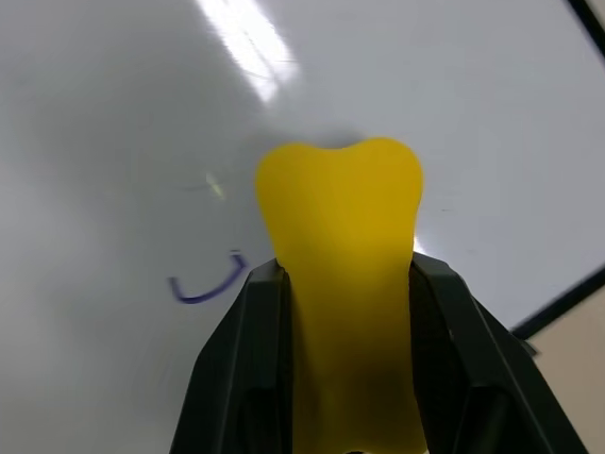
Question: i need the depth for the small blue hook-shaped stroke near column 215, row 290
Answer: approx. 4.3 in

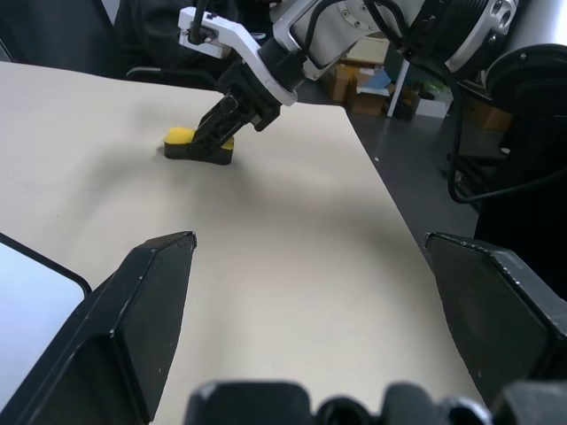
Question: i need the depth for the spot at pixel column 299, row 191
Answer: approx. 13.2 in

